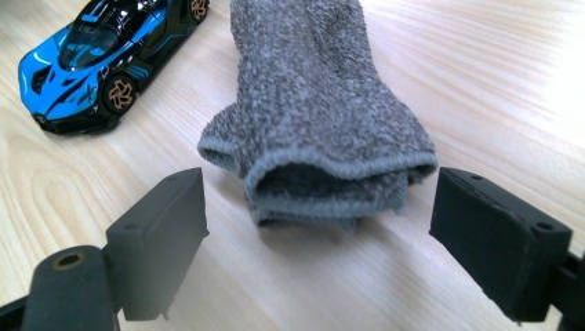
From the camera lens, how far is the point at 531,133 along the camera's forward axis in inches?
5.79

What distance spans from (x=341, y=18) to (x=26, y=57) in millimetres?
186

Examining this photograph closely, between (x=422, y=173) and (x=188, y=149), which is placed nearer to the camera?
(x=422, y=173)

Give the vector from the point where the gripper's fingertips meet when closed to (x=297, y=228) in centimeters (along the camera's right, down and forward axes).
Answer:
(-0.6, 2.2, 2.1)

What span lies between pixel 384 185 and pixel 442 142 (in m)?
0.062

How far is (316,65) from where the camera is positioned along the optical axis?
128 mm

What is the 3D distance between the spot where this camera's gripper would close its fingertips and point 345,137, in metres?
0.020

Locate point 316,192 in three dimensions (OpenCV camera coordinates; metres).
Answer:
(0.009, 0.010, 0.105)

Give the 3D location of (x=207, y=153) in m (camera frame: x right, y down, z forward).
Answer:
(-0.039, -0.005, 0.139)

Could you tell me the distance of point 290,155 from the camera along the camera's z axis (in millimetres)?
87

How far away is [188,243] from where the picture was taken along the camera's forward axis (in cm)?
8.3

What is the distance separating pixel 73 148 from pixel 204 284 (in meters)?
0.116

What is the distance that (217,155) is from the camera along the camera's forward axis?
0.141 meters

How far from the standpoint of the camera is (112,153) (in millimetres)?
165

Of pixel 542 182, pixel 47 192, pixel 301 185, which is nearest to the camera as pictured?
pixel 301 185

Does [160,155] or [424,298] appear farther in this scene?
[160,155]

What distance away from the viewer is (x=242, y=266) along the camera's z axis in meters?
0.128

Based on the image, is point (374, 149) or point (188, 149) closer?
point (374, 149)

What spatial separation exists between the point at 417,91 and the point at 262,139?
0.116m

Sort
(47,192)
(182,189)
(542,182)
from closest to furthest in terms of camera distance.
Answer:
(182,189), (542,182), (47,192)

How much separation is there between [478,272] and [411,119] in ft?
0.219

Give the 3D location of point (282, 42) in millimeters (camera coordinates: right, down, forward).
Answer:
(-4, -47, 115)

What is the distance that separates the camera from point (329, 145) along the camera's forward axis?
104 mm

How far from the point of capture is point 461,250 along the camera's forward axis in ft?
0.267

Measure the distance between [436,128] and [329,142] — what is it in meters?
0.078

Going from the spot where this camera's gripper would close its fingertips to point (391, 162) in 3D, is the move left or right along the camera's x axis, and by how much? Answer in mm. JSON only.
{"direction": "right", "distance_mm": 26}

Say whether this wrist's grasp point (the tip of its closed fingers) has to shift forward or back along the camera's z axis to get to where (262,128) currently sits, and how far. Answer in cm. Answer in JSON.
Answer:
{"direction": "back", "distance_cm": 2.0}
